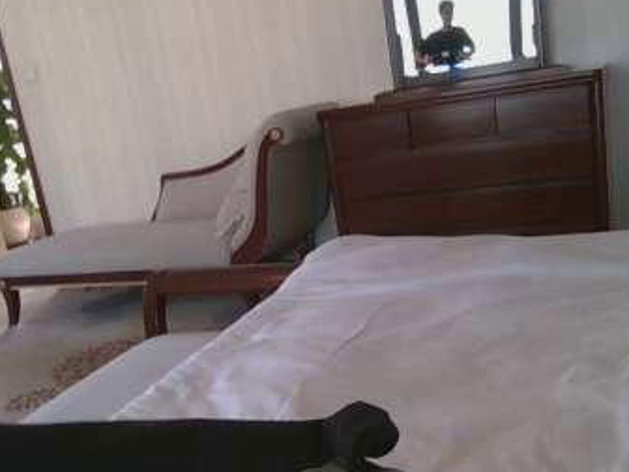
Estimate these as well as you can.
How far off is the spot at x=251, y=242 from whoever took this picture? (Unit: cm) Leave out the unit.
323.5

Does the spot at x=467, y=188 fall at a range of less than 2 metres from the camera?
No

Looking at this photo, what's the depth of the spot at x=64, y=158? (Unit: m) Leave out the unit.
4.497

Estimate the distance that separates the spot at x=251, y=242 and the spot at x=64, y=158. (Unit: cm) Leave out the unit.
183.5

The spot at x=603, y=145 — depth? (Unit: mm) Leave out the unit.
2850

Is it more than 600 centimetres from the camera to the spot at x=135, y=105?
No

